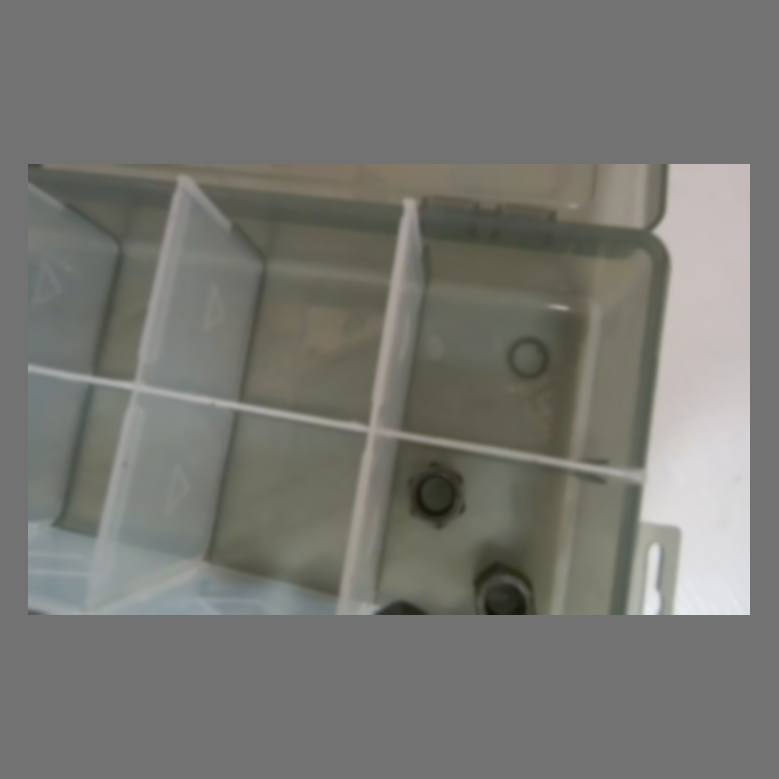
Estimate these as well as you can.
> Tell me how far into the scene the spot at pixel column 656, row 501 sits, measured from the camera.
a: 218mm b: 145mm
b
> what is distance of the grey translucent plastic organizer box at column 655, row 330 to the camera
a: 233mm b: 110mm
b
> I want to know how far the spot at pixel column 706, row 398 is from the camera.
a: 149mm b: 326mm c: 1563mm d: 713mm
a
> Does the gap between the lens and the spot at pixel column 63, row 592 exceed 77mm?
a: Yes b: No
a
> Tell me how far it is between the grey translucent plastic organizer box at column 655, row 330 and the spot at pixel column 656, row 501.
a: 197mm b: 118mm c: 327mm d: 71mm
d
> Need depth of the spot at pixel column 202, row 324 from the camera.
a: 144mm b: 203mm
a
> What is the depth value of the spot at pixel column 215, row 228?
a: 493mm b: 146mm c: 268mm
b
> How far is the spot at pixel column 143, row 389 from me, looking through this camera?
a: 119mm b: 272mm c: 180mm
a
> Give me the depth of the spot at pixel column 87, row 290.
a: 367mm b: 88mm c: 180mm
c
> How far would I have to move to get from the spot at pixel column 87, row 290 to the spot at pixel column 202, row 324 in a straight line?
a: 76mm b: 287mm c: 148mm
a
